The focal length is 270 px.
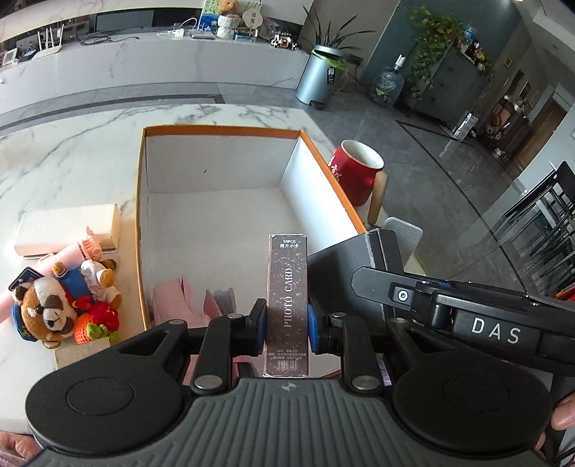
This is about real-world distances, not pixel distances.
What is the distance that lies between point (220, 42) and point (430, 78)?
5.703ft

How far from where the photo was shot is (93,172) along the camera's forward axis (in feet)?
1.058

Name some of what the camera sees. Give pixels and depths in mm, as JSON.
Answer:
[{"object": "open orange-rimmed cardboard box", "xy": [223, 131], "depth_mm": 290}, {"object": "dark box", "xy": [341, 263], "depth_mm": 158}, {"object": "red mug", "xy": [354, 169], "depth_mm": 386}, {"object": "glittery grey photo card box", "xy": [288, 287], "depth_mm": 131}, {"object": "pale pink box", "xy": [68, 230], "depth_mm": 231}]

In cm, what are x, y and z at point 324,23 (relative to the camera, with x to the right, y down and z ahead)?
(27.1, -145.9, 138.1)

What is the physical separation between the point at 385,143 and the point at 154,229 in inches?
63.94

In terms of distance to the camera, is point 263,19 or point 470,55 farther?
point 470,55

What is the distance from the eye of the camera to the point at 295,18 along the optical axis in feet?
4.411

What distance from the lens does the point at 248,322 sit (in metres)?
0.099

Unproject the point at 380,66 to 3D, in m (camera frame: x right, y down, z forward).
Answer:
(0.815, -1.438, 1.816)

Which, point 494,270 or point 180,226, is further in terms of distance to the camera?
point 494,270

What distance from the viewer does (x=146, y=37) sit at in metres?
1.051

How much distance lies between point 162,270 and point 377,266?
23.4 cm

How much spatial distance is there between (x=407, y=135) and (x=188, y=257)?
6.736 feet

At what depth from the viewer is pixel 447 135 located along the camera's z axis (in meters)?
2.370

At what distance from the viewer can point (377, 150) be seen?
1466 mm

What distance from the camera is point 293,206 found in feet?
1.263

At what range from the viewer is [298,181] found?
0.362 metres

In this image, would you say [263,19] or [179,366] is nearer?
[179,366]
